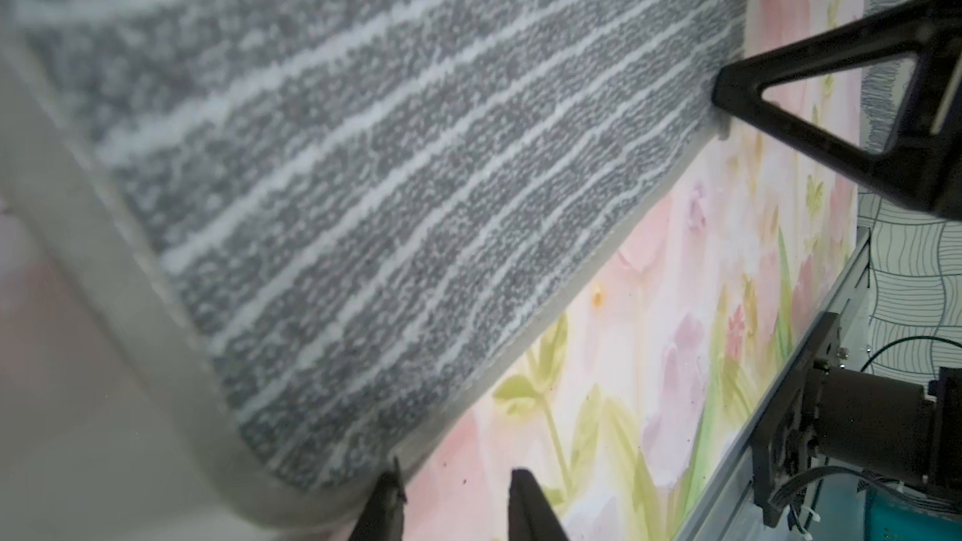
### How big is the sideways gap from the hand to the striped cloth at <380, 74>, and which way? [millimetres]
13 millimetres left

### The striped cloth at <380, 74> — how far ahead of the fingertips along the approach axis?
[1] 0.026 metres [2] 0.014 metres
[2]

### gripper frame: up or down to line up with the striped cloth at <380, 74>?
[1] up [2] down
[1]

